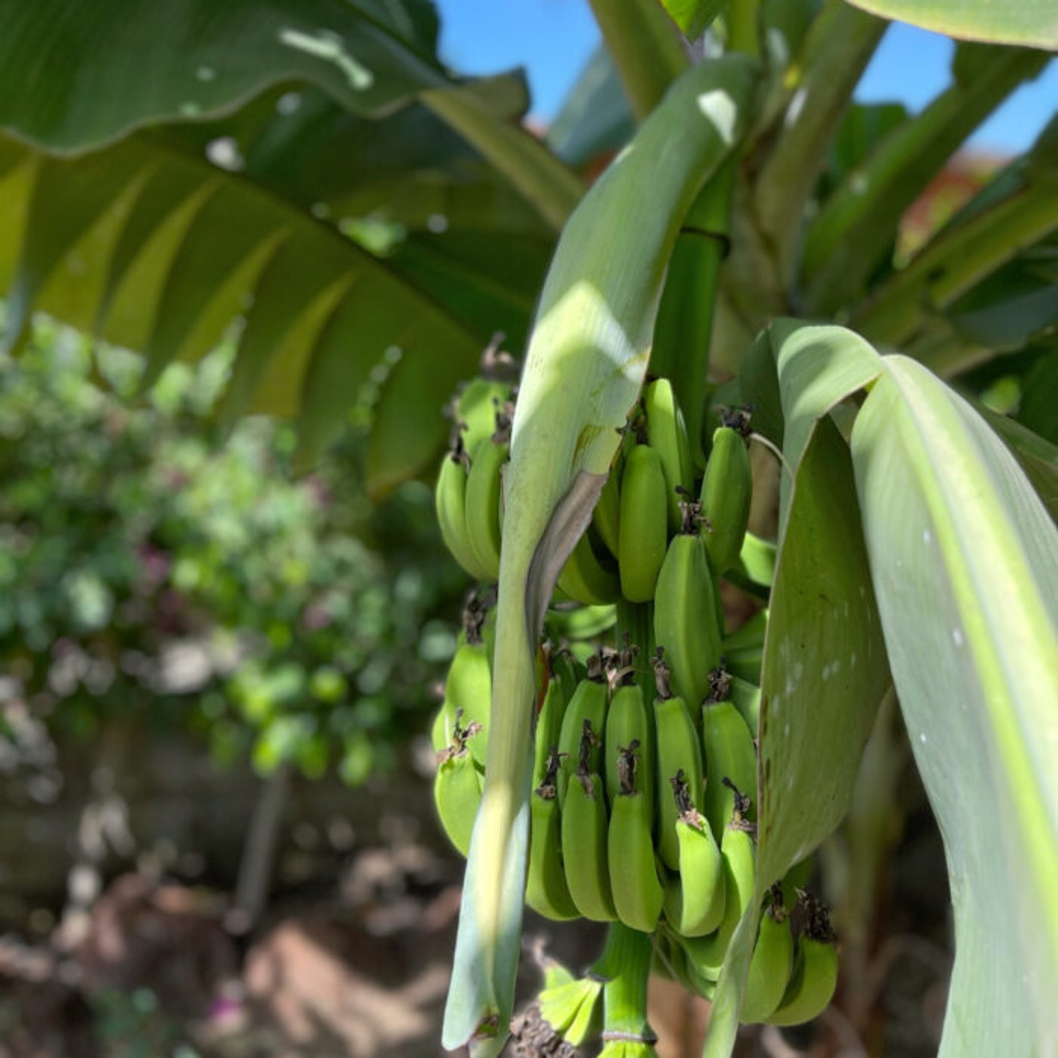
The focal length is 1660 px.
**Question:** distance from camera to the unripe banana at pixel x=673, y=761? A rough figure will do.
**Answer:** Approximately 105 cm

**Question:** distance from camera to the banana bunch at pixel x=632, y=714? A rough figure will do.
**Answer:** Approximately 106 cm

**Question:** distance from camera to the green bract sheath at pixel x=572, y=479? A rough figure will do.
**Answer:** Approximately 100 cm

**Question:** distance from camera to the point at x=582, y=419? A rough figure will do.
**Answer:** Approximately 100 cm

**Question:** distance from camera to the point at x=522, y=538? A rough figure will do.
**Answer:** Approximately 97 cm

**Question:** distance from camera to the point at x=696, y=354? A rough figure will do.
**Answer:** Approximately 123 cm

